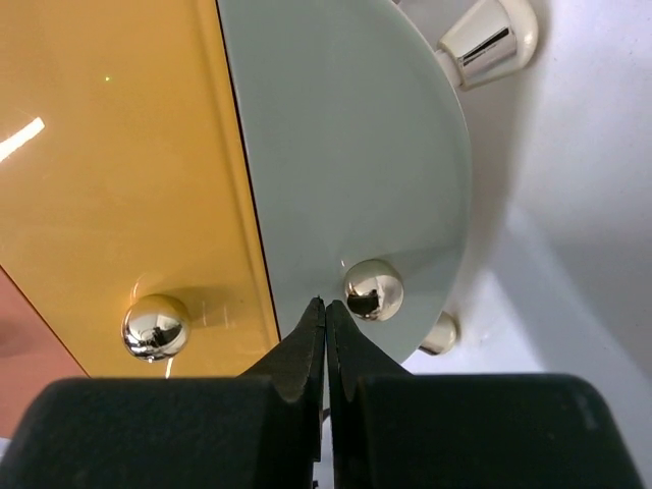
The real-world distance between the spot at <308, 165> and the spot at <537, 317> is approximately 0.103m.
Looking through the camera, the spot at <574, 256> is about 0.125m away.
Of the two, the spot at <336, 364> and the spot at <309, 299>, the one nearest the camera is the spot at <336, 364>.
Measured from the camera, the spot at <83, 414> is 0.032m away.
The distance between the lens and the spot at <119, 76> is 0.096m.
